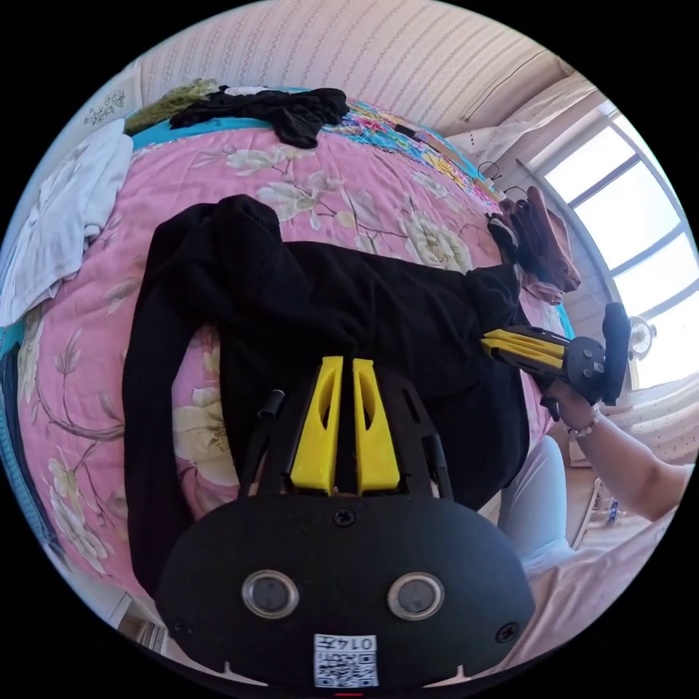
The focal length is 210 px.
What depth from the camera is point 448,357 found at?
9.51 inches

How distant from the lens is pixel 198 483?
0.119m

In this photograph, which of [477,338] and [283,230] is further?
[477,338]

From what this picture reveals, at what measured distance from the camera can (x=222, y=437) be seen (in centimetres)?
13.8

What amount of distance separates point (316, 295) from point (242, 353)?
0.086m

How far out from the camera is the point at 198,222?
128mm

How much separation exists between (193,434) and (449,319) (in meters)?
0.306

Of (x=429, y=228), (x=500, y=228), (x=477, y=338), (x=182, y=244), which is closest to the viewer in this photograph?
(x=182, y=244)

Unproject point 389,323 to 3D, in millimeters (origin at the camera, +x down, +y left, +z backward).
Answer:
(-35, -40, -217)

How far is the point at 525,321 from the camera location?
36.0 cm

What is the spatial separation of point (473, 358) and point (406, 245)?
0.680 ft

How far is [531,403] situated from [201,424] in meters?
0.543

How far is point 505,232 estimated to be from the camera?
0.447m

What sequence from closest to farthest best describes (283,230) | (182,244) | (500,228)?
1. (182,244)
2. (283,230)
3. (500,228)

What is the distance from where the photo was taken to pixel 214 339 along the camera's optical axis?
15.4 centimetres

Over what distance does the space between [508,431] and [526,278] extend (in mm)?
465

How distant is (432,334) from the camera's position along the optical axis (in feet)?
0.779

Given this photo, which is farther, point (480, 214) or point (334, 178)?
point (480, 214)

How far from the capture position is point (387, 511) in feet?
0.153

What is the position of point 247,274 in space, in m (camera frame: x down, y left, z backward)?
(-0.061, 0.079, -0.137)

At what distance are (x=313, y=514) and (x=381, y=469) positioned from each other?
1.10 inches

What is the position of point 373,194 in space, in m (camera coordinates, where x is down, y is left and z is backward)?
(-0.292, -0.039, -0.304)

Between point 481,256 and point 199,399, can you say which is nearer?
point 199,399
